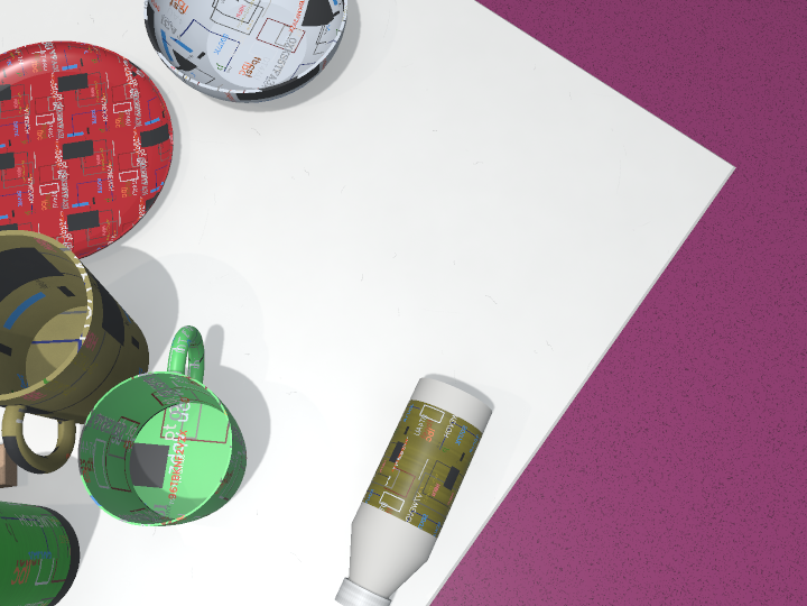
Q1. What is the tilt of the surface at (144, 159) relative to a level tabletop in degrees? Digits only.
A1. 0

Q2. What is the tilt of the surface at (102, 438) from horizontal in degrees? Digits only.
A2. 87

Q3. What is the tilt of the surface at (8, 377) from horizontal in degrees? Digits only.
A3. 87

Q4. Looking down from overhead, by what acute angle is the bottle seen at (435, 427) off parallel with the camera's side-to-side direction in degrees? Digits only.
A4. 65

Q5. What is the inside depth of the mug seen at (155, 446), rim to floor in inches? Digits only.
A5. 2.8

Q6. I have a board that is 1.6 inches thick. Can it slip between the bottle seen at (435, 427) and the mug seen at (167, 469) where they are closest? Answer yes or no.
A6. Yes

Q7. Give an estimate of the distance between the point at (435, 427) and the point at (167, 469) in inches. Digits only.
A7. 6.7

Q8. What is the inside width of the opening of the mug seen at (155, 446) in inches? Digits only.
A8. 3.2

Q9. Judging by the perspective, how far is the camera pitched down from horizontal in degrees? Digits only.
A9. 73

